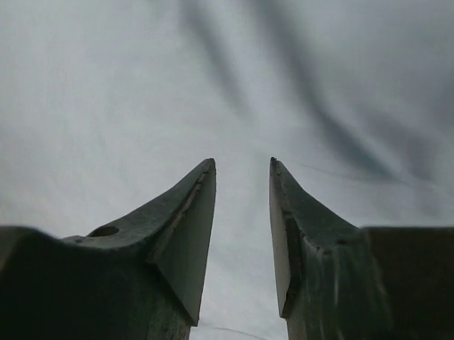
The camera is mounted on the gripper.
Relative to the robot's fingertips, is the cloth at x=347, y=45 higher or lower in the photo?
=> higher
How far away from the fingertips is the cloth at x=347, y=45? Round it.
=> 9 cm
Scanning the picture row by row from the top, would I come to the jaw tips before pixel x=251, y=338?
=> yes
